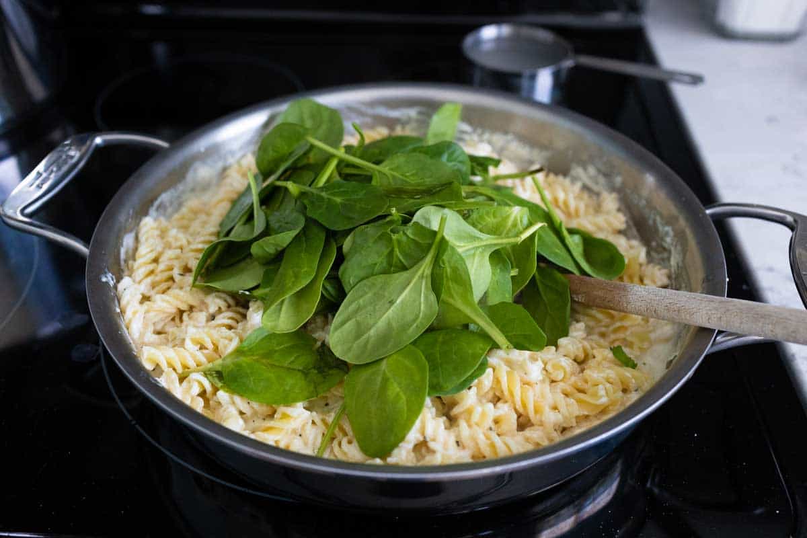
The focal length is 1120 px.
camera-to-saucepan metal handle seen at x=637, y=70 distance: 0.714 metres
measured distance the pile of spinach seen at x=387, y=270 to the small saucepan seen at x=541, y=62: 0.290 metres
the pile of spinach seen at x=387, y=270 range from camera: 0.494 metres
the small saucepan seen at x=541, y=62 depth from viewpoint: 0.732 metres
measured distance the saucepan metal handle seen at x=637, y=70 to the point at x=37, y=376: 0.409 metres
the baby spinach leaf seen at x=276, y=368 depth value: 0.491 metres
